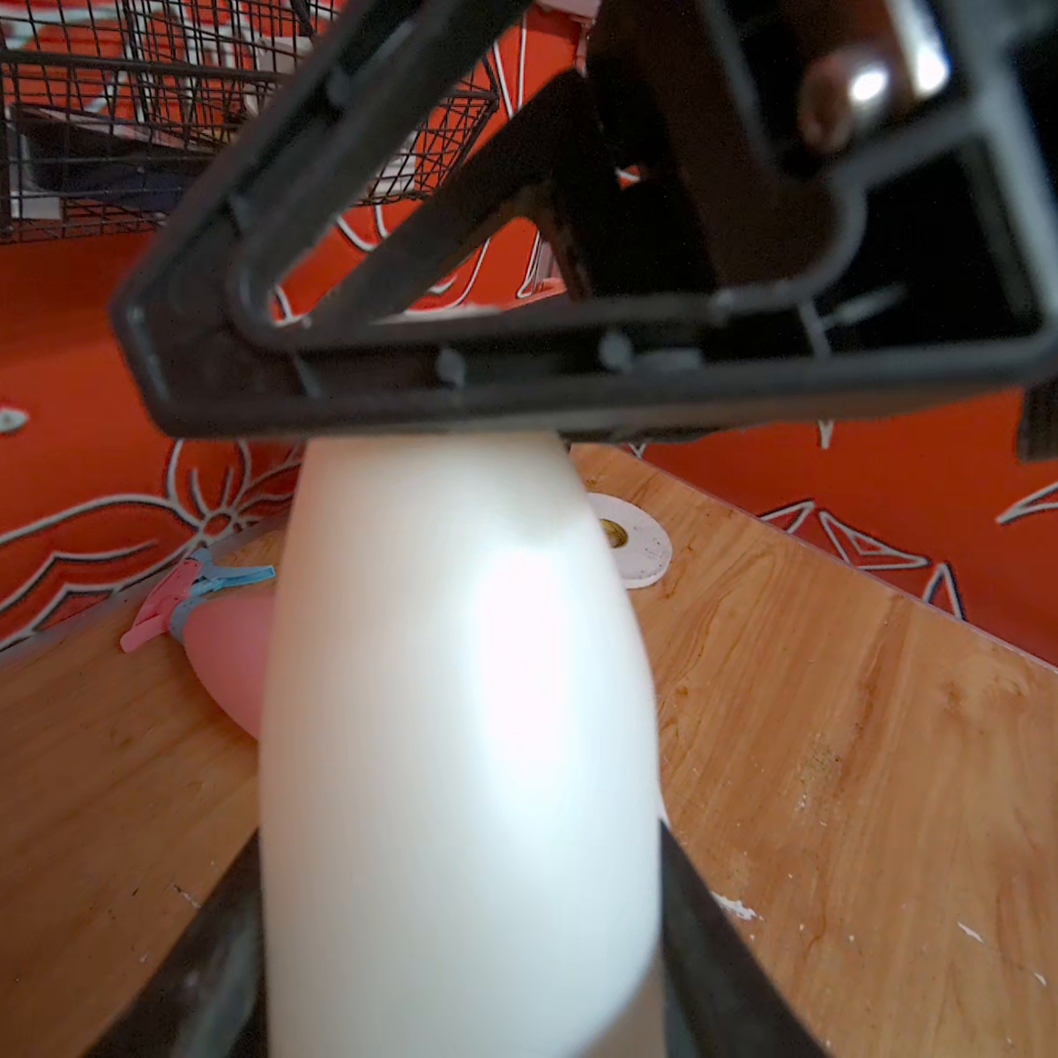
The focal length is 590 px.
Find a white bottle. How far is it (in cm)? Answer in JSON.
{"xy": [468, 795], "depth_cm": 6.4}
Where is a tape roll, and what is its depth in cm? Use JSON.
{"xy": [638, 538], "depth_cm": 55.9}
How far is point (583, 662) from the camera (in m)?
0.070
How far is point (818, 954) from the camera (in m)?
0.313
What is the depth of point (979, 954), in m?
0.325
